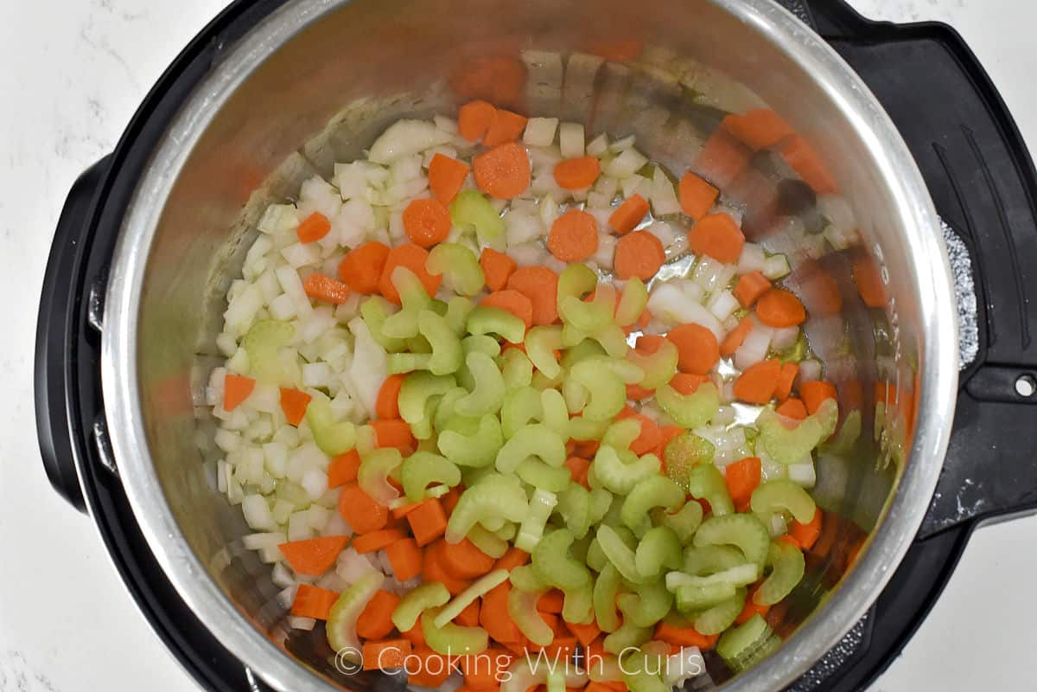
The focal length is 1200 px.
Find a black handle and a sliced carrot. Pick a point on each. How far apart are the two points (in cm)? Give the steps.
Black handle: pixel (62, 341), depth ≈ 35.9 cm
Sliced carrot: pixel (313, 554), depth ≈ 38.8 cm
Difference in the image plane ≈ 9.9 cm
Depth difference = 38.8 - 35.9 = 2.9 cm
Straight-line distance = √(difference in the image plane² + depth difference²) = √(9.9² + 2.9²) = 10.3 cm
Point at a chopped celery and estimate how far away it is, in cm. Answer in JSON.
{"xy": [352, 612], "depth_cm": 38.0}
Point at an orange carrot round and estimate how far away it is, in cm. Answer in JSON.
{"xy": [413, 265], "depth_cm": 40.6}
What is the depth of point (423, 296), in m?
0.397
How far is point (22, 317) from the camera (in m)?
0.433
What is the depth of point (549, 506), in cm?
37.8
